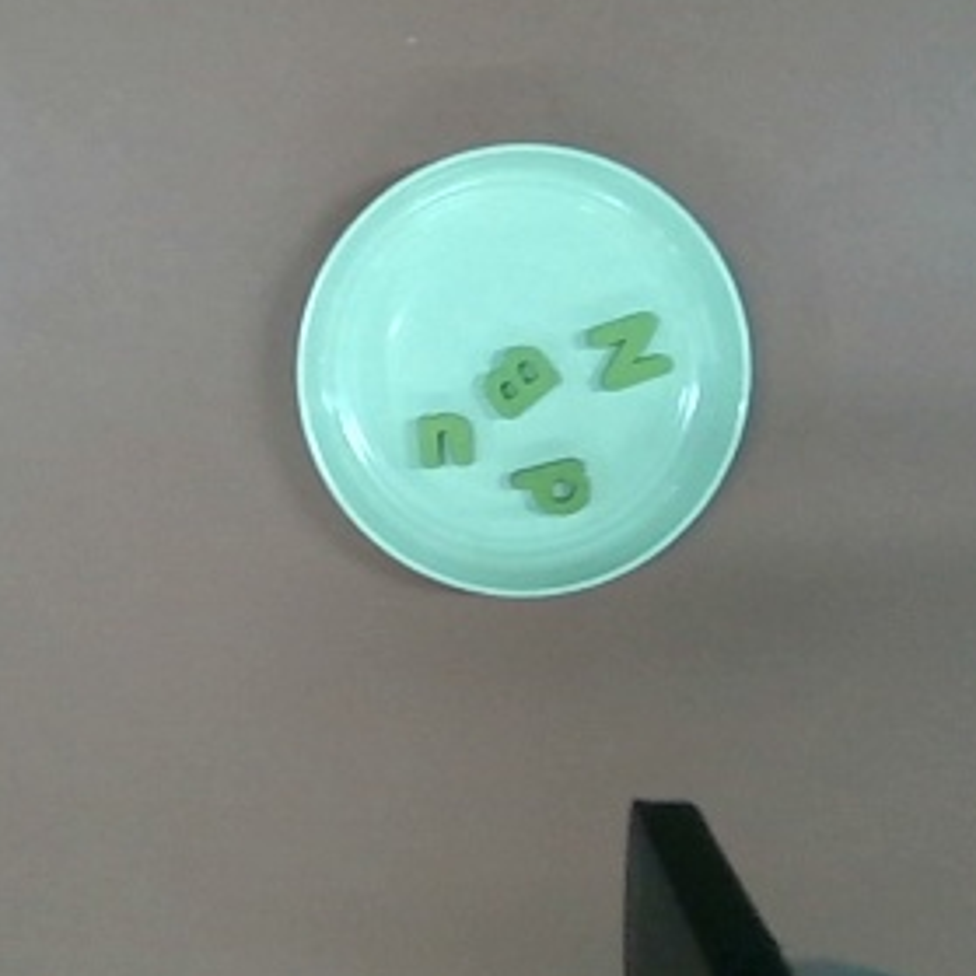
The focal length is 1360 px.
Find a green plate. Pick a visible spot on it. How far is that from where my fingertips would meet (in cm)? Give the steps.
Where the fingertips would meet: at (226, 877), depth: about 16.4 cm
Green plate: at (522, 376), depth: about 61.2 cm
Forward = object depth - fingertip depth = 61.2 - 16.4 = 44.8 cm
Right of the fingertips: about 10.5 cm
Down from the fingertips: about -5.7 cm
Total distance = sqrt(forward^2 + right^2 + down^2) = sqrt(44.8^2 + 10.5^2 + (-5.7)^2) = 46.4 cm
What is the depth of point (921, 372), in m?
0.624
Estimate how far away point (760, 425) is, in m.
0.625
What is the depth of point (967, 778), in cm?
63.2
